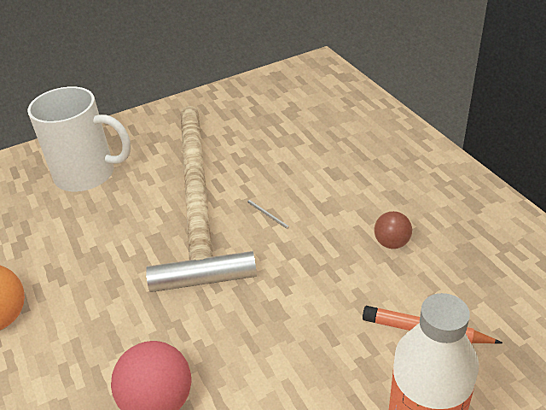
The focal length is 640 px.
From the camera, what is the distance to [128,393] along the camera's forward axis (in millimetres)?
510

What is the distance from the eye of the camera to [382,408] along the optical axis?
546 millimetres

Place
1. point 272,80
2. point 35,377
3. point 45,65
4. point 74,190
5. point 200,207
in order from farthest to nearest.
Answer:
1. point 45,65
2. point 272,80
3. point 74,190
4. point 200,207
5. point 35,377

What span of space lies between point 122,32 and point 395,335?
2243 millimetres

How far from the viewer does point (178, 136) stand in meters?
0.865

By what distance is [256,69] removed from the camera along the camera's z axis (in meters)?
0.985

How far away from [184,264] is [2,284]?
0.566ft

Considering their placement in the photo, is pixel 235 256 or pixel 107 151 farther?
pixel 107 151

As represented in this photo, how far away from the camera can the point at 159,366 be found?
51.6cm

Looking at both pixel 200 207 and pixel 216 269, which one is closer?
pixel 216 269

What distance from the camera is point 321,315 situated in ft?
2.046

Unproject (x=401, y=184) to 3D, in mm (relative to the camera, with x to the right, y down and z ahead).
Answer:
(153, -25, 763)

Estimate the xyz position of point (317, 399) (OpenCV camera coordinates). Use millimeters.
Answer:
(39, 169, 556)

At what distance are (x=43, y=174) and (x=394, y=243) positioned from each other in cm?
45.5

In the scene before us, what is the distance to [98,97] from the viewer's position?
2200 mm

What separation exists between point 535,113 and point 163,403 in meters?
0.907

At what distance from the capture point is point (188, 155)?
79.0 cm
